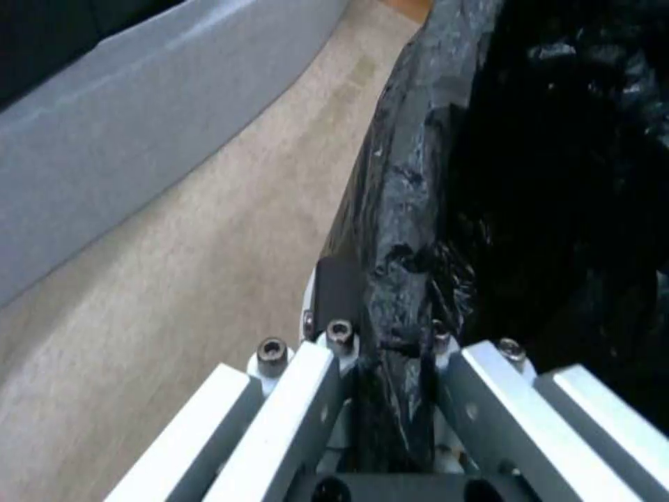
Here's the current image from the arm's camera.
Depth-wise, of the point at (141, 368) and the point at (32, 33), the nearer is the point at (32, 33).
From where the picture was taken, the point at (70, 382) is about 415 mm away.
The segment joining the point at (607, 37) and the point at (32, 33) has a length of 477 mm.
